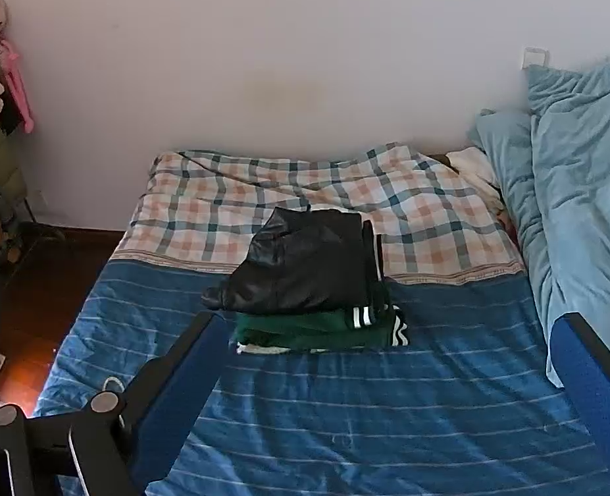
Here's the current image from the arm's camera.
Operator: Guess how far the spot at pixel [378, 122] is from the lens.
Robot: Around 137.8 centimetres.
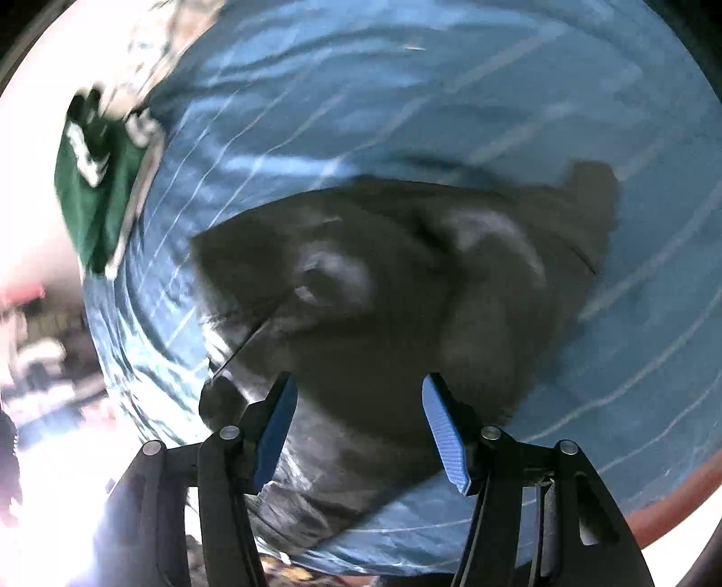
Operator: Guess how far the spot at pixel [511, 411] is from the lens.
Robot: Around 19.2 centimetres.
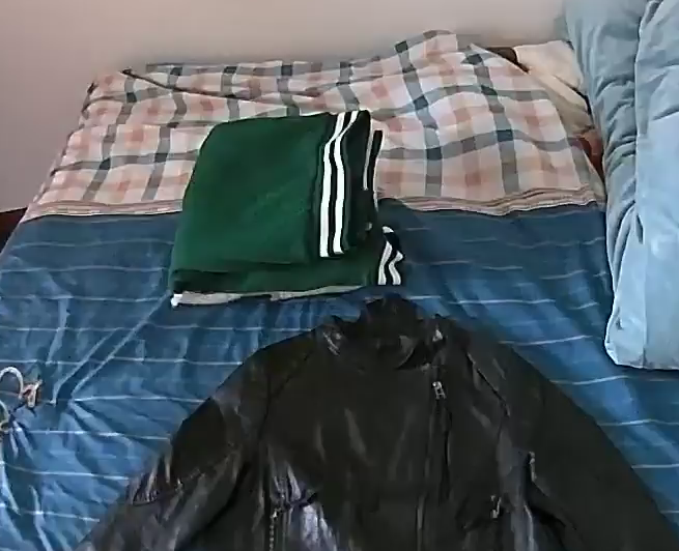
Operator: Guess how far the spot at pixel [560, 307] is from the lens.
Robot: Around 99.2 centimetres.
